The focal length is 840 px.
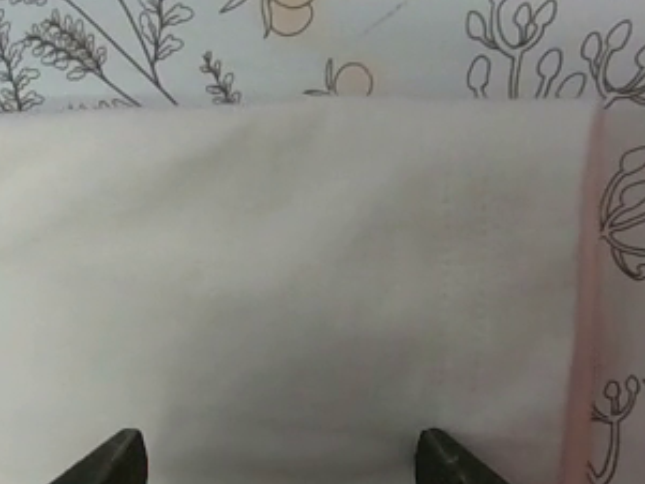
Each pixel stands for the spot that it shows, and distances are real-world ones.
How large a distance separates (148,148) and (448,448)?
76mm

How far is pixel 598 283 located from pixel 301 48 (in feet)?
0.214

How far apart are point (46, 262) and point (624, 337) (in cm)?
10.7

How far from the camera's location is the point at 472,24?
145 mm

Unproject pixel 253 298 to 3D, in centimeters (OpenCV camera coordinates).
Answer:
(-1.2, 1.0, 15.2)

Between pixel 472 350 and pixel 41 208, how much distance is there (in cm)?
8.5

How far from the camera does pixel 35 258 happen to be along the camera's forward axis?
16.2 cm

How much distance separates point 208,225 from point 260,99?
2.4 cm

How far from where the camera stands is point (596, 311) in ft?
0.470

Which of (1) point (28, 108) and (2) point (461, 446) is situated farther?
(1) point (28, 108)

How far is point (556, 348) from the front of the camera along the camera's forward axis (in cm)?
14.3

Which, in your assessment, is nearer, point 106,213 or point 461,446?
point 461,446

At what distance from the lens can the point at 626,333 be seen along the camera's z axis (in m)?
0.142

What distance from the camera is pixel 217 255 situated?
0.154 meters

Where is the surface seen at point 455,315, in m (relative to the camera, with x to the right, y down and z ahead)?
(0.023, 0.013, 0.146)

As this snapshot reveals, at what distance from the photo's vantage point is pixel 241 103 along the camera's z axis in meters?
0.154

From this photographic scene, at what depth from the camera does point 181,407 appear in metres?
0.156

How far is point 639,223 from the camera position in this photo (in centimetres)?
14.1

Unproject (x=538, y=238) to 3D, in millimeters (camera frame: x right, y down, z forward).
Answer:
(36, 0, 143)

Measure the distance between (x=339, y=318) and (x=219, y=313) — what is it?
22 mm
